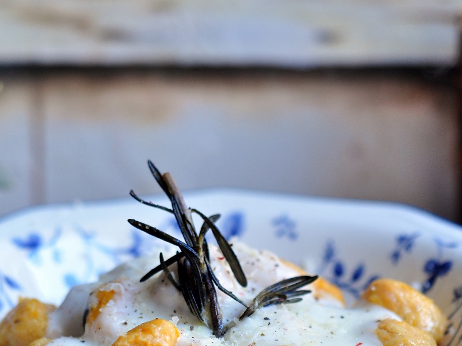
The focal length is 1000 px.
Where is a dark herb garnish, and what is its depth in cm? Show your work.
Location: (199, 262)
Edges: (130, 191), (255, 309)
Apparent span = √((255 − 130)² + (309 − 191)²) = 172 px
Physical span ≈ 5.5 cm
Distance from the camera = focal length × physical span / apparent span = 1000 × 5.5 / 172 = 32.0 cm
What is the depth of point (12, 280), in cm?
39.5
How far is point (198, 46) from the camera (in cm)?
56.0
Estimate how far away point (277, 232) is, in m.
0.44
